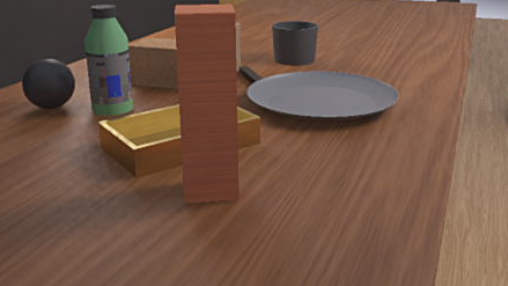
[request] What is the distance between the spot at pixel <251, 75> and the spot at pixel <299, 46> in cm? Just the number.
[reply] 12.8
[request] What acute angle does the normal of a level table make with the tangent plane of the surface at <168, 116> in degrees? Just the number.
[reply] 0
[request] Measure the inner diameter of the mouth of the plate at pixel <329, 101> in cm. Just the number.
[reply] 20.2
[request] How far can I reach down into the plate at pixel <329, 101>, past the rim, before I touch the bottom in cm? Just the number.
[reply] 1.5
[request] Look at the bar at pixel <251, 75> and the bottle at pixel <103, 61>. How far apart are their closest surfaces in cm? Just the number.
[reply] 18.6
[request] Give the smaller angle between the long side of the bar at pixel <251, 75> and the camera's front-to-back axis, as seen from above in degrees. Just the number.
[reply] 18
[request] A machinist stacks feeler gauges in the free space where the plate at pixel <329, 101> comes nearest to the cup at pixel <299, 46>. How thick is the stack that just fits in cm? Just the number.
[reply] 10.1
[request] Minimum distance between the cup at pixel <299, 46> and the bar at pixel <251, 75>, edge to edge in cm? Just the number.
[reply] 7.5
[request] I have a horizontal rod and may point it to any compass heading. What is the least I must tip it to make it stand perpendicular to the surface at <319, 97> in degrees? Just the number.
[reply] 90
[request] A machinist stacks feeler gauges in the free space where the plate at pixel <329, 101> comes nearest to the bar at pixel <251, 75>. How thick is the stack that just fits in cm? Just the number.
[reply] 0.8
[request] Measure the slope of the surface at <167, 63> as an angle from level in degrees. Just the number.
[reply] 90
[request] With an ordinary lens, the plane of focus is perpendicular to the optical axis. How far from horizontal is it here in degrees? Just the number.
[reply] 67
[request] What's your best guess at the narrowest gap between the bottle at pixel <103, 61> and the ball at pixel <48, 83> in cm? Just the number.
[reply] 2.4
